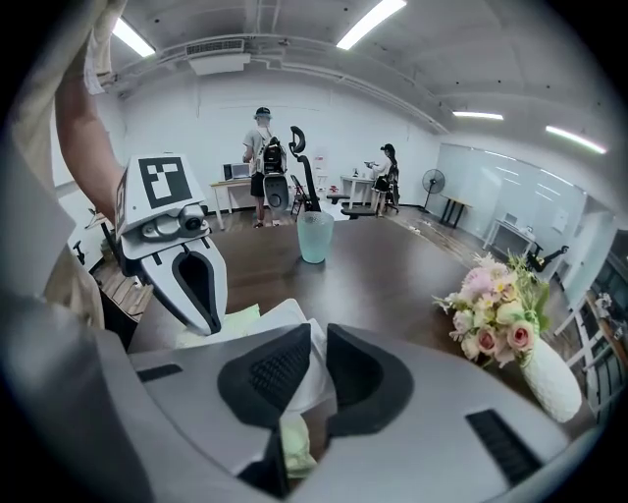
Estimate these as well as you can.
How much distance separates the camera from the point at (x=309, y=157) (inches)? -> approx. 112.4 in
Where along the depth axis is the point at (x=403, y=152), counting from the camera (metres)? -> approx. 3.302 m
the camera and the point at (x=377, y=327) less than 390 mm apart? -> yes
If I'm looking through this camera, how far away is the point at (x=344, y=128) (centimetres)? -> approx. 269.5 cm
